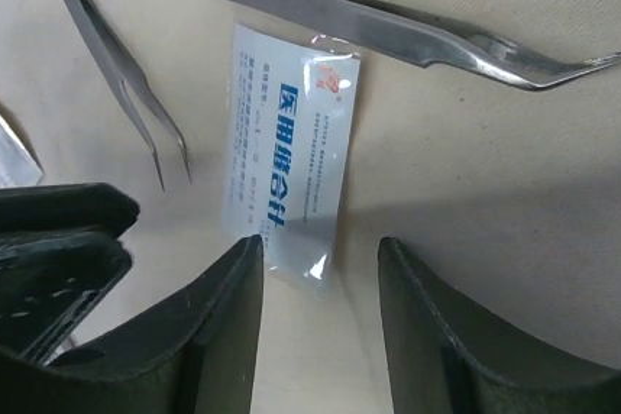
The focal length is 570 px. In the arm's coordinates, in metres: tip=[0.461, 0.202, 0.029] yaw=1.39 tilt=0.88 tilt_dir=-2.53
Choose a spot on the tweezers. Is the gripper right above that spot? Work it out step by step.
Tweezers: pixel (424, 39)
Spot straight below the gripper: (344, 239)
Gap right in the image ≈ 0.026 m
Gap up in the image ≈ 0.054 m
Image right, in the arm's axes = (cos(yaw), sin(yaw)) = (cos(1.39), sin(1.39)) = (0.180, 0.984)
Image up, in the arm's axes = (-sin(yaw), cos(yaw)) = (-0.984, 0.180)
Move = gap right × image right + gap up × image up = 0.026 × (0.180, 0.984) + 0.054 × (-0.984, 0.180) = (-0.048, 0.035) m
Target = tip + move = (0.461, 0.202) + (-0.048, 0.035) = (0.413, 0.237) m
Distance to move = √((-0.048)² + 0.035²) = 0.059 m
Lined up (within 0.02 m)? 0.059 ≥ 0.02, so no
